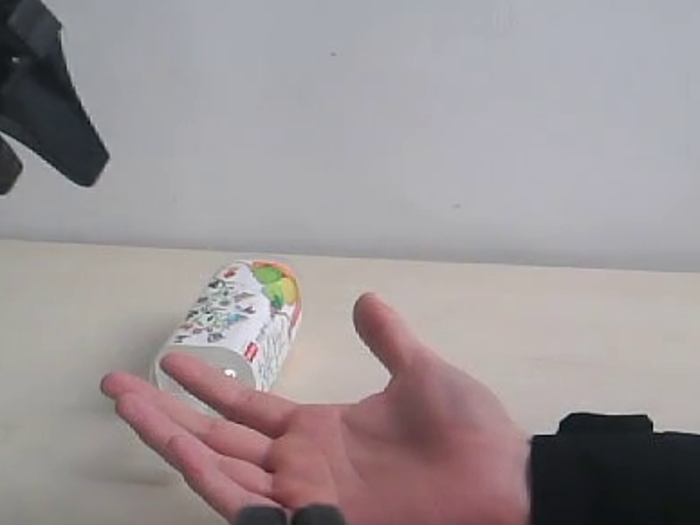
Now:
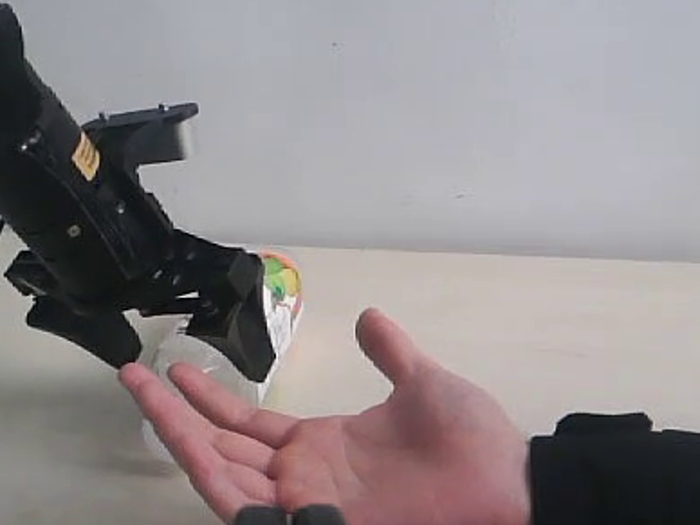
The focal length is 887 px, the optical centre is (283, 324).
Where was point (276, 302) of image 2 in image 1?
[275, 310]
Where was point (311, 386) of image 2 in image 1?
[308, 394]
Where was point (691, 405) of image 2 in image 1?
[688, 412]
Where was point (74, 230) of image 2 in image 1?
moved
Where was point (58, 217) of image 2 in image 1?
moved
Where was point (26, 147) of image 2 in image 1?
moved
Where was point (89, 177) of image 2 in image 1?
moved
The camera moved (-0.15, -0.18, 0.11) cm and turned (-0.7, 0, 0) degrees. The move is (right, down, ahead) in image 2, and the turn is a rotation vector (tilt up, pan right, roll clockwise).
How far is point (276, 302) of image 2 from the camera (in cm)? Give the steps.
Match in image 1: (275, 310)
Lens distortion: small
Without the rotation = (275, 310) rotated by (0.7, 0, 0) degrees = (275, 299)
Disparity in y = 299 - 302 = -3 px, too small to triangulate
Depth ~ 56.2 cm
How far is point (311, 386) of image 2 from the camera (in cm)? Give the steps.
Match in image 1: (308, 394)
Lens distortion: small
Without the rotation = (308, 394) rotated by (0.7, 0, 0) degrees = (308, 383)
Disparity in x = 308 - 311 = -3 px, too small to triangulate
Depth ~ 56.9 cm
